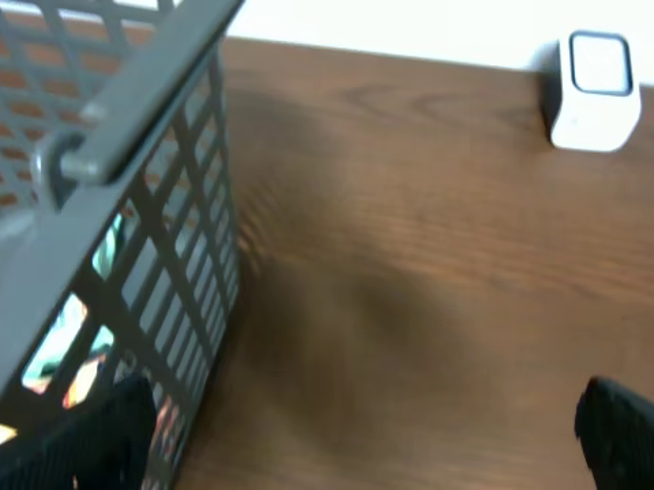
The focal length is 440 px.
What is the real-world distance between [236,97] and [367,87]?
160mm

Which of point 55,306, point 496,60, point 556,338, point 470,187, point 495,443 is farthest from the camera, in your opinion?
point 496,60

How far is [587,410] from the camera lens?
8.8 cm

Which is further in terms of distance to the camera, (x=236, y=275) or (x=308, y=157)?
(x=308, y=157)

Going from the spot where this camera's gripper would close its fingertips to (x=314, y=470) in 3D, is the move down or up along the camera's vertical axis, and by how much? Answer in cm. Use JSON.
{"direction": "down", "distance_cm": 13.0}

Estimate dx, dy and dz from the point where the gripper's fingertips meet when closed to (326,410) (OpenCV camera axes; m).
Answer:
(-0.007, 0.095, 0.249)

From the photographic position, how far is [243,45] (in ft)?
1.957

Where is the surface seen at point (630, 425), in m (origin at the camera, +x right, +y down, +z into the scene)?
(0.054, 0.032, 0.073)

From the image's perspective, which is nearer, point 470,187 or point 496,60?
point 470,187

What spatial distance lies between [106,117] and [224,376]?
0.277 meters

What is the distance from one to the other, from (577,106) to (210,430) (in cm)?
47.2

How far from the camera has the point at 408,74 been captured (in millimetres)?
565

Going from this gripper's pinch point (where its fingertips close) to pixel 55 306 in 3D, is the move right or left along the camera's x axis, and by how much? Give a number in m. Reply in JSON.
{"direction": "left", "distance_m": 0.068}

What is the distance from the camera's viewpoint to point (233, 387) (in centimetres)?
35.4

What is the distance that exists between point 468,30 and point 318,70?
7.76 inches

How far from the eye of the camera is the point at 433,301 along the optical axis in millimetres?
394

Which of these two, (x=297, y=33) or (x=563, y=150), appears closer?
(x=563, y=150)

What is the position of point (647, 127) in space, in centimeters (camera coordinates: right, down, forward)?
(40.2, -14.8, 51.9)

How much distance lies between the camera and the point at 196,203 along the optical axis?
0.214 meters

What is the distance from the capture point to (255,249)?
0.424 meters

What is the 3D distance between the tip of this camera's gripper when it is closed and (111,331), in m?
0.102

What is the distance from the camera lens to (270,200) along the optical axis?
0.456 metres

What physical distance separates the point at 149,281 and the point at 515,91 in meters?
0.531

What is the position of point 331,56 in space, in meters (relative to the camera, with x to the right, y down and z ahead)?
(0.007, -0.249, 0.585)

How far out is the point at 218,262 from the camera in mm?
273

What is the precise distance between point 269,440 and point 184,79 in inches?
10.93

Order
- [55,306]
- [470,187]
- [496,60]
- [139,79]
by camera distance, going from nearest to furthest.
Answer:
[55,306], [139,79], [470,187], [496,60]
